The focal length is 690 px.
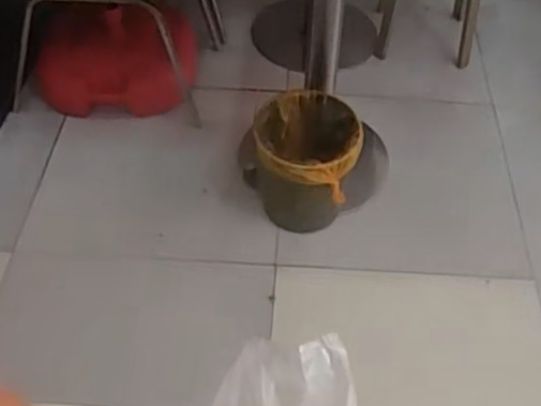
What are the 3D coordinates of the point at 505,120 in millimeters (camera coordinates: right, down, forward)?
(661, -232, 1897)

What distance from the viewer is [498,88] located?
1.961 m

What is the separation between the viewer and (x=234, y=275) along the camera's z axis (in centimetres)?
158.7

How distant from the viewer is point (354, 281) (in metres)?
1.577

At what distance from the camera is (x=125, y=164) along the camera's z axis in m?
1.808

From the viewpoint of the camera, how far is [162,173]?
1.789m

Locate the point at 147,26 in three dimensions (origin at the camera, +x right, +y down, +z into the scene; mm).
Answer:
(-307, -442, 1711)

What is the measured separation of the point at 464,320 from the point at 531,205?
417 millimetres

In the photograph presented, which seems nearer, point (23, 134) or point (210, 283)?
point (210, 283)

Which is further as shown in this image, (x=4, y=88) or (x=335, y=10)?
(x=4, y=88)

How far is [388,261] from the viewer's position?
160.8 centimetres

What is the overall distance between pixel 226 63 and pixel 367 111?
0.490 m

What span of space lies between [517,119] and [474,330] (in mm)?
707

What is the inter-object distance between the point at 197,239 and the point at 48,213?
360 mm

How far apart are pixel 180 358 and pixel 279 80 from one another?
0.846m

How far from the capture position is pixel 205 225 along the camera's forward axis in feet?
5.544

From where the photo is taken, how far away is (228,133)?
191.2cm

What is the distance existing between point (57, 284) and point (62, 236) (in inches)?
4.36

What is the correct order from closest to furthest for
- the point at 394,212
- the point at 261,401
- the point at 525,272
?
the point at 261,401 → the point at 525,272 → the point at 394,212

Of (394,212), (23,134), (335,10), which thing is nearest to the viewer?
(335,10)

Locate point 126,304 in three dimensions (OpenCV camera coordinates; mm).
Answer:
(-329, 232, 1625)

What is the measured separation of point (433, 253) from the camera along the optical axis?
162.3cm

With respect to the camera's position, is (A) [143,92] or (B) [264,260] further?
(A) [143,92]
